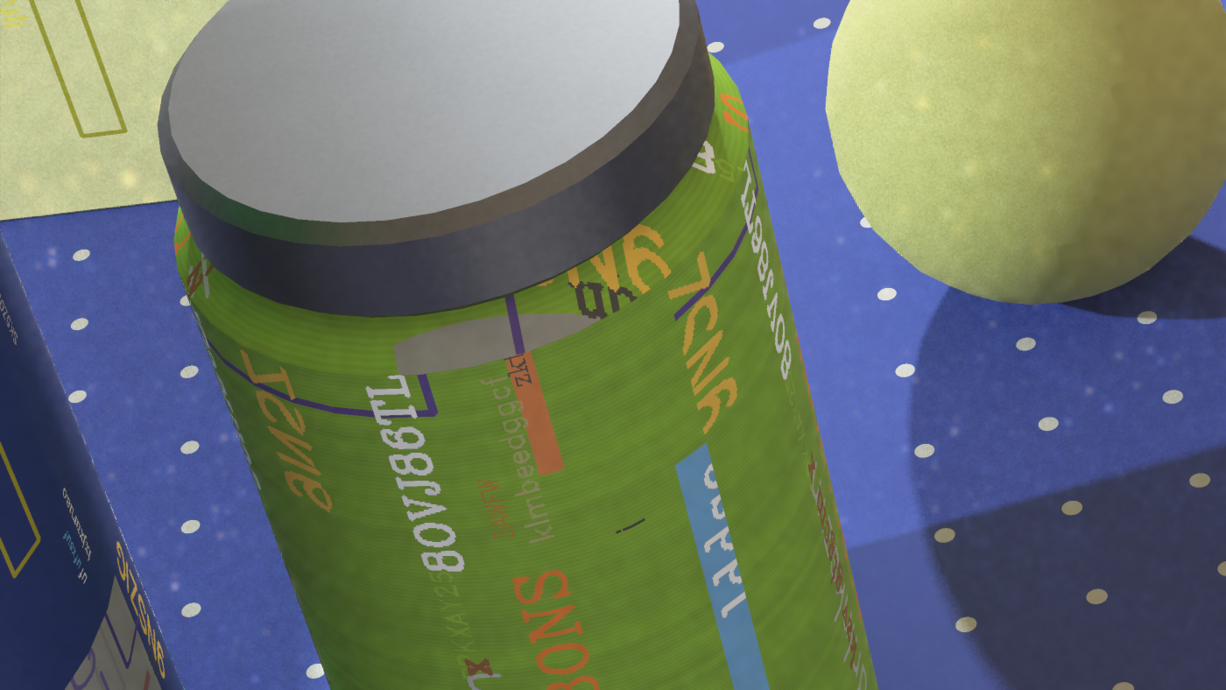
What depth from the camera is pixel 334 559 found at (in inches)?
18.92

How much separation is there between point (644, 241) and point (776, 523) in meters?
0.053

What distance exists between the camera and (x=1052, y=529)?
574 millimetres

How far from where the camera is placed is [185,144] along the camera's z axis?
18.10 inches

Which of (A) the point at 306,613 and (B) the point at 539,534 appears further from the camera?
(A) the point at 306,613

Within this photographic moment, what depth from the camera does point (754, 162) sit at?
47.4 cm

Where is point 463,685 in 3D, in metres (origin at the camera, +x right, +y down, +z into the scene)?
(-0.019, 0.044, 0.485)

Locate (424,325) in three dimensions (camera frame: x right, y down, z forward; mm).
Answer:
(-23, -2, 449)

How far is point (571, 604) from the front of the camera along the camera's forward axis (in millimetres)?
474

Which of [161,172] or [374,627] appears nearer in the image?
[374,627]

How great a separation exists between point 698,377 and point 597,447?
0.016 metres

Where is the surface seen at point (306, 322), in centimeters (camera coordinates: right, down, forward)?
(-3.7, -0.3, 45.5)

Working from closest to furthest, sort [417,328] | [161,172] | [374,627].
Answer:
[417,328] < [374,627] < [161,172]

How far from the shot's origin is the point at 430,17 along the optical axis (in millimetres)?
470

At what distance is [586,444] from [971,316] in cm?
16.9

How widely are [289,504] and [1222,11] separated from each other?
0.190 m

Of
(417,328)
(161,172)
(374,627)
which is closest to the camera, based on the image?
(417,328)

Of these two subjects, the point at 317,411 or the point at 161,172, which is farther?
the point at 161,172

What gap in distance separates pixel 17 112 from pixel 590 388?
24.7 cm

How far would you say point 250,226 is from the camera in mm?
447

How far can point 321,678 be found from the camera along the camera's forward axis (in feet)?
1.910

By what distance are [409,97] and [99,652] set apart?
79 mm

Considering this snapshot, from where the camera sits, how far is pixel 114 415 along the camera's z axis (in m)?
0.642
